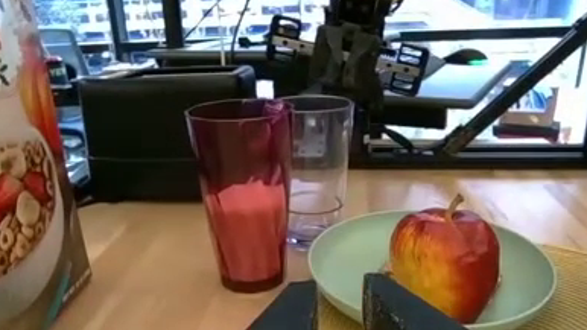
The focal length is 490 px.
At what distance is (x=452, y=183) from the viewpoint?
674 mm

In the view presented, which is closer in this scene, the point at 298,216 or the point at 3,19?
the point at 3,19

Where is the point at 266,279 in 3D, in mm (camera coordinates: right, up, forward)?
(-23, -98, 417)

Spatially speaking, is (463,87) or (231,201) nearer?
(231,201)

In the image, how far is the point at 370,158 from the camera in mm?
743

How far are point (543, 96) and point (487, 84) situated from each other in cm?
207.4

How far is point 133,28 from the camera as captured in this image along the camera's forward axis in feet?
11.528

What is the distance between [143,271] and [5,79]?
0.214 m

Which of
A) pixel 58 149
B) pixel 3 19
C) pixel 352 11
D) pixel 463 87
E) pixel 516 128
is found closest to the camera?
pixel 3 19

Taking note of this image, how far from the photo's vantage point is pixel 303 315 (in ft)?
0.267

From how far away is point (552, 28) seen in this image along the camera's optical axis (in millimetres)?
3090

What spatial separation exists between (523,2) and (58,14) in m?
3.086

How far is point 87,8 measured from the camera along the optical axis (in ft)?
11.468

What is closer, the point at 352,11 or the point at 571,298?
the point at 571,298

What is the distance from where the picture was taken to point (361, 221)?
49.9 centimetres

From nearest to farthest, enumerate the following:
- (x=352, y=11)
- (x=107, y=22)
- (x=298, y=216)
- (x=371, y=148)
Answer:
(x=298, y=216), (x=352, y=11), (x=371, y=148), (x=107, y=22)

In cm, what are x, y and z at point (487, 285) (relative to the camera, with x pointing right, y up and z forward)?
(14.4, -8.9, 35.8)

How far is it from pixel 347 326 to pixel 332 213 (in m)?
0.156

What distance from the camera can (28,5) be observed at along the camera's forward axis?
0.378 m

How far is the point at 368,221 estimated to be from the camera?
1.654 feet

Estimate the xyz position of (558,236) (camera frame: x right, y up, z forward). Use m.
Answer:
(0.280, -0.076, 0.512)

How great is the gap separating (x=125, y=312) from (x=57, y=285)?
0.059 m

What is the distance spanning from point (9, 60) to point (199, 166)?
151 millimetres
